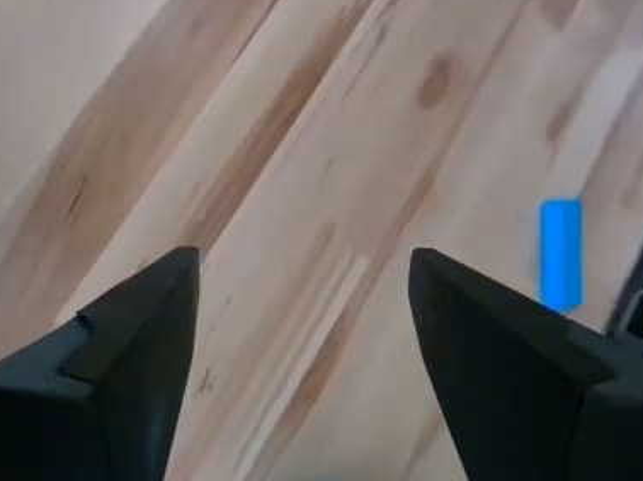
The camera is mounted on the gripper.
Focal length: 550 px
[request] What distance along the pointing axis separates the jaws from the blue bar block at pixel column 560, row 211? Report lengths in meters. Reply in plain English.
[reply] The remaining forward travel before the fingers are even with the blue bar block at pixel column 560, row 211 is 0.249 m.
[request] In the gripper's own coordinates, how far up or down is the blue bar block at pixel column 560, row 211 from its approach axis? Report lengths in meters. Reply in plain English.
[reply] In the gripper's own frame, the vertical correction needed to align with the blue bar block at pixel column 560, row 211 is 0.093 m down.
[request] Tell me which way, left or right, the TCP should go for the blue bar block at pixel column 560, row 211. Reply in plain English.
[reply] To center on the blue bar block at pixel column 560, row 211, the arm must translate right.
